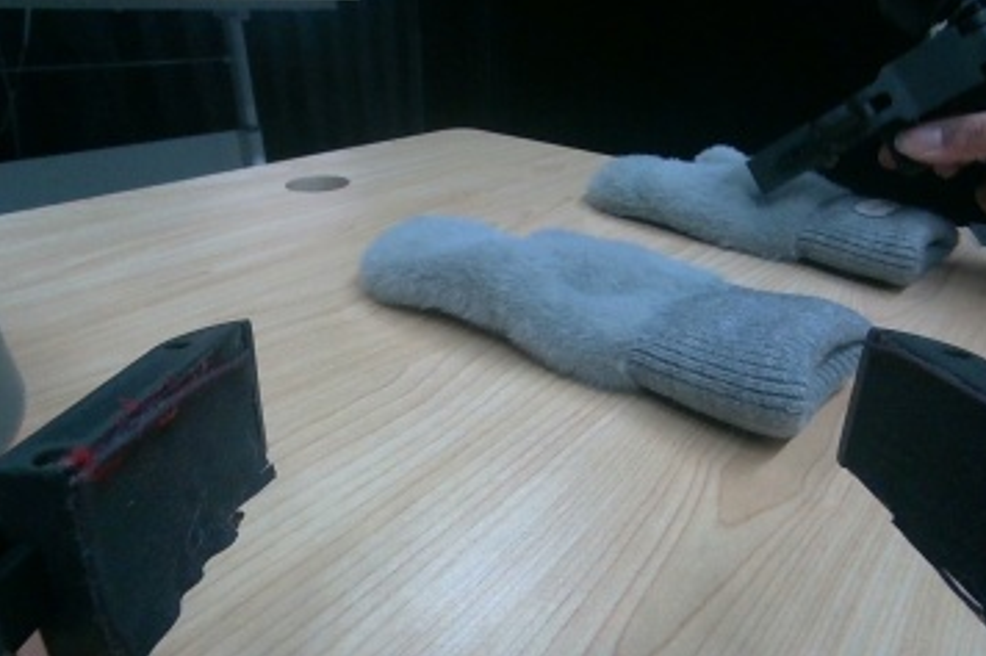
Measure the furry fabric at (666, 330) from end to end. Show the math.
Physical size: about 21.1 cm
Edge pixels: (371, 245), (842, 381)
Size in pixels = sqrt((842 - 371)^2 + (381 - 245)^2) = 490 px
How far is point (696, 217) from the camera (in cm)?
37.6
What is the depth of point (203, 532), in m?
0.076
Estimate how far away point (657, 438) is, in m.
0.209
